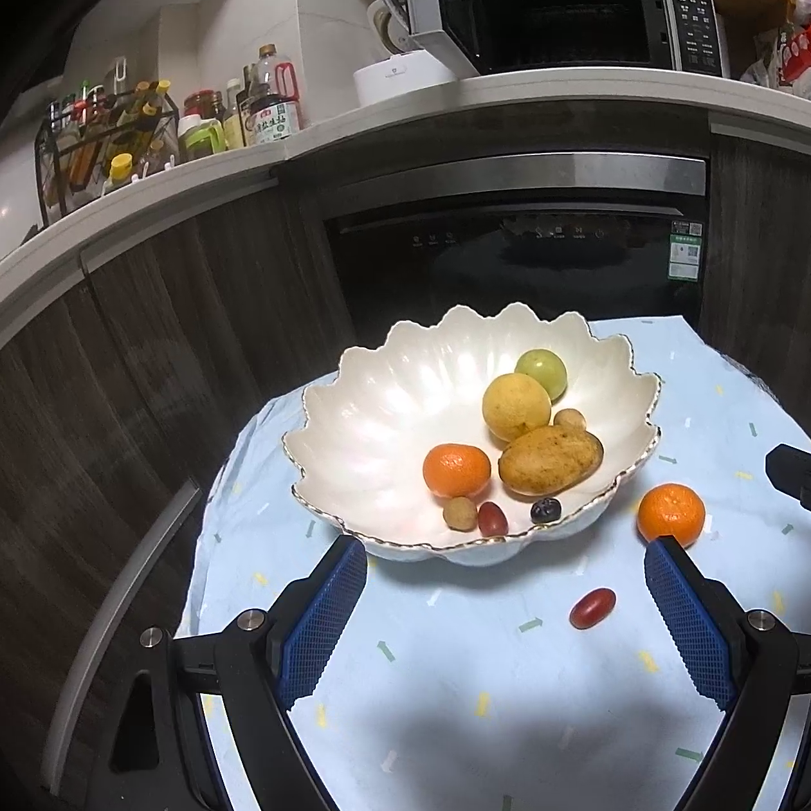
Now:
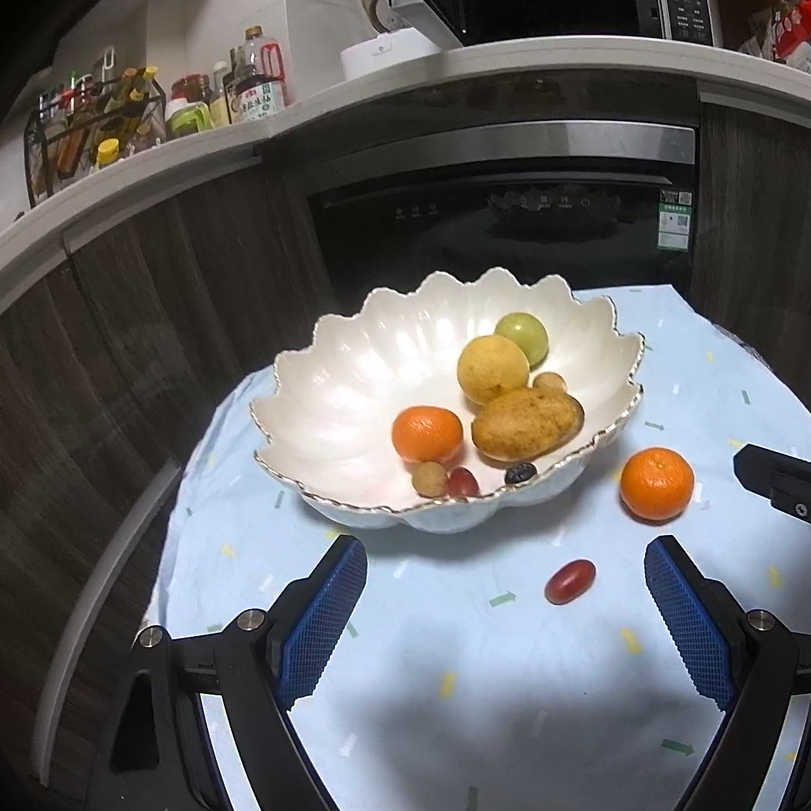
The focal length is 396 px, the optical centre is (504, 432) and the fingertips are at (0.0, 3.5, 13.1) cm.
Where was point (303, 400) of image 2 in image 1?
[332, 434]
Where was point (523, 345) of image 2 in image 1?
[544, 383]
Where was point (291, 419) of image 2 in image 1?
[323, 453]
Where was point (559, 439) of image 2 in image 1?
[581, 475]
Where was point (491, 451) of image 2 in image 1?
[517, 487]
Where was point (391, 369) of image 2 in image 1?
[416, 403]
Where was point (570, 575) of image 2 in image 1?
[592, 603]
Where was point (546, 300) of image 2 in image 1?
[564, 335]
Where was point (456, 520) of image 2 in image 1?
[492, 556]
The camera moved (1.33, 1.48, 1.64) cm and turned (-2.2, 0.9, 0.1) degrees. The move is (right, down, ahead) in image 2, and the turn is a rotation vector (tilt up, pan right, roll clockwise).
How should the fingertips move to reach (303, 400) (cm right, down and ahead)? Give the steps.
Same point in image 1: (332, 434)
Lens distortion: too large to triangulate
Depth ≈ 28.8 cm
Right of the camera ≈ -16.2 cm
Down from the camera ≈ -2.6 cm
Offset = (right, down, depth) - fingertips = (-16.2, -2.6, 28.8) - (0.0, 3.5, 13.1) = (-16.2, -6.1, 15.7) cm
Between the fingers? no
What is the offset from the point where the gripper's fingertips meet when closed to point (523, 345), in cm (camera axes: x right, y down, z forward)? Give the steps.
Same point in image 1: (544, 383)
Lens distortion: small
Corrected for the turn = (544, 383) rotated by (2.2, -0.9, -0.1) degrees = (538, 367)
Disparity in y = 367 - 345 = 22 px
Pixels from centre = 367 - 432 = -65 px
Depth = (focal length · move down - pixels from centre · move ahead) / disparity = (396 · 1.48 - (-65) · 1.64) / 22 = (586.08 - (-106.6)) / 22 = 692.68 / 22 = 31.5 cm
Right of the camera = (x - centre x) · depth / focal length = (523 - 504) · 31.5 / 396 = 1.5 cm
Down from the camera = (y - centre y) · depth / focal length = (345 - 432) · 31.5 / 396 = -6.9 cm
Offset = (right, down, depth) - fingertips = (1.5, -6.9, 31.5) - (0.0, 3.5, 13.1) = (1.5, -10.4, 18.4) cm
Between the fingers? no
